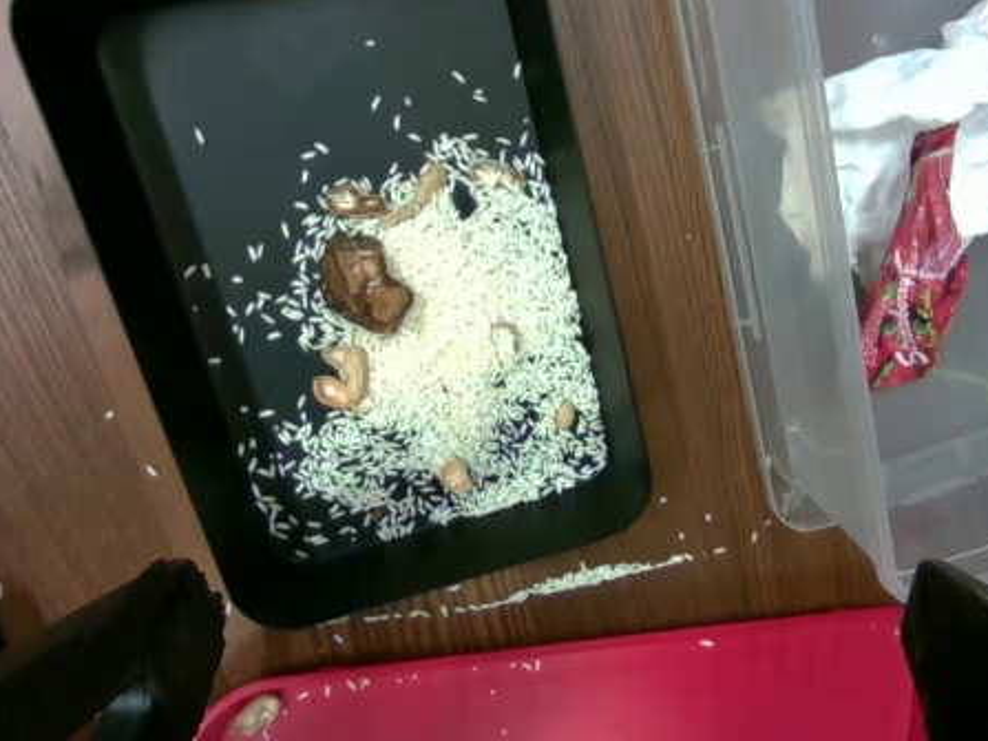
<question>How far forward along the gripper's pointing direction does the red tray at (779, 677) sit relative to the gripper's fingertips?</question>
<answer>20.8 cm</answer>
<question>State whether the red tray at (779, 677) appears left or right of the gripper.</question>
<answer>right</answer>
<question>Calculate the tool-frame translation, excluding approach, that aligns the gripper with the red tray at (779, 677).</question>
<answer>right 12.2 cm, down 27.3 cm</answer>
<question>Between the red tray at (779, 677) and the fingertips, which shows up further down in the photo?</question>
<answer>the red tray at (779, 677)</answer>
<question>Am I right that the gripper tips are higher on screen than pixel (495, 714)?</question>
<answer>yes</answer>
